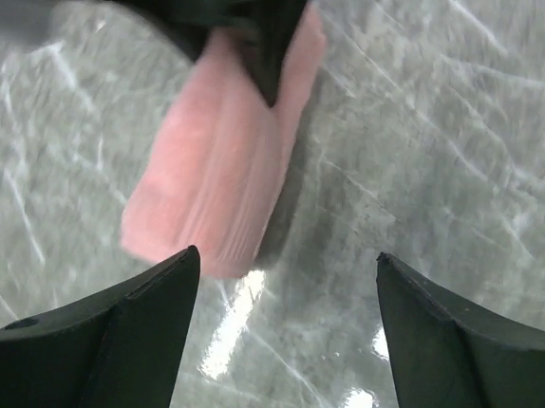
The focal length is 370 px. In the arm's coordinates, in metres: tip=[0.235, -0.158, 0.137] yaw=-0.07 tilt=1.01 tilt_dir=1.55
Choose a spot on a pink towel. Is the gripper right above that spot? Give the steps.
Pink towel: pixel (207, 192)
Going straight down, the gripper lands at: (307, 261)
Error right in the picture ≈ -0.048 m
Error up in the picture ≈ 0.035 m
Picture right, in the arm's axes = (cos(yaw), sin(yaw)) = (cos(-0.07), sin(-0.07)) = (0.998, -0.070)
Picture up, in the arm's axes = (-sin(yaw), cos(yaw)) = (0.070, 0.998)
Move = error right × picture right + error up × picture up = -0.048 × (0.998, -0.070) + 0.035 × (0.070, 0.998) = (-0.045, 0.038) m
Target = tip + move = (0.235, -0.158) + (-0.045, 0.038) = (0.190, -0.120) m
Length of the move = √((-0.045)² + 0.038²) = 0.059 m
Lined up (within 0.02 m)? 0.059 ≥ 0.02, so no
